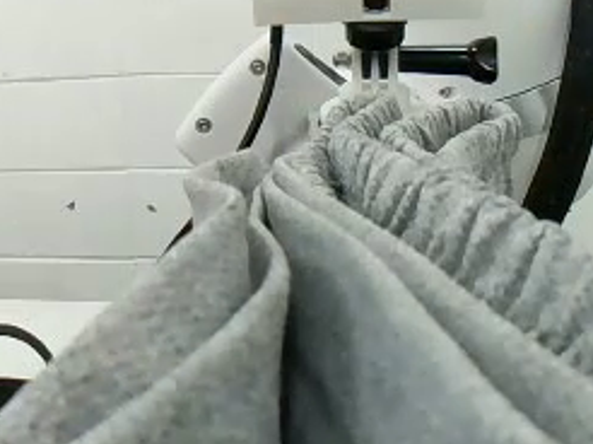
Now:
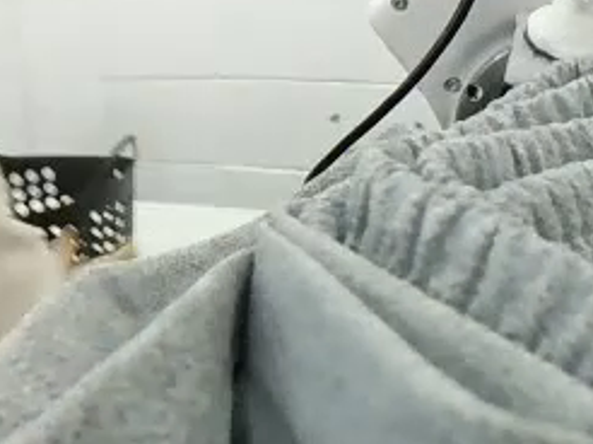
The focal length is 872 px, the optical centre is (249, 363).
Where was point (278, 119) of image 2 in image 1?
[17, 209]
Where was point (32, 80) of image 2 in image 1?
out of view
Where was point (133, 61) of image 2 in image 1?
out of view
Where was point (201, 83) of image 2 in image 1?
out of view
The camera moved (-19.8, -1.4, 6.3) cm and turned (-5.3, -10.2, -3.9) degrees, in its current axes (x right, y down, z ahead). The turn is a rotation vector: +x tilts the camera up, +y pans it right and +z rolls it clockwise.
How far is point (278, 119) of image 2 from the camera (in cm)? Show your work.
In image 1: (17, 209)
Lens distortion: too large to triangulate
Depth ≈ 171.7 cm
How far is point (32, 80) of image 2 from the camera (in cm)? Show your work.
In image 1: out of view, so can't triangulate
Depth ≈ 183.9 cm
